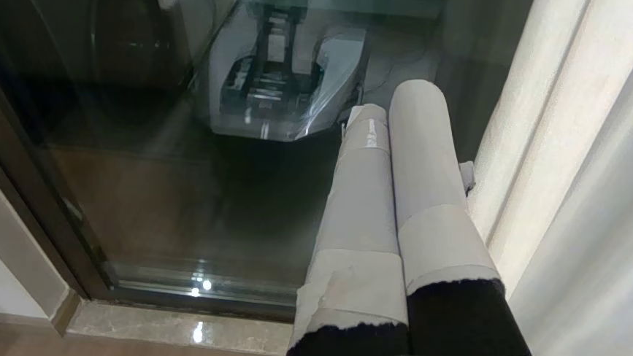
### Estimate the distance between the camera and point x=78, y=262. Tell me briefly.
1166 mm or so.

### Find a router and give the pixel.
No router in view, so I can't say.

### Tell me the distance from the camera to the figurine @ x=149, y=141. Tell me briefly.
This photo doesn't show any figurine.

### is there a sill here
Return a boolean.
True

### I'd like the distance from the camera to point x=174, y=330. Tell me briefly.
I'd estimate 1216 mm.

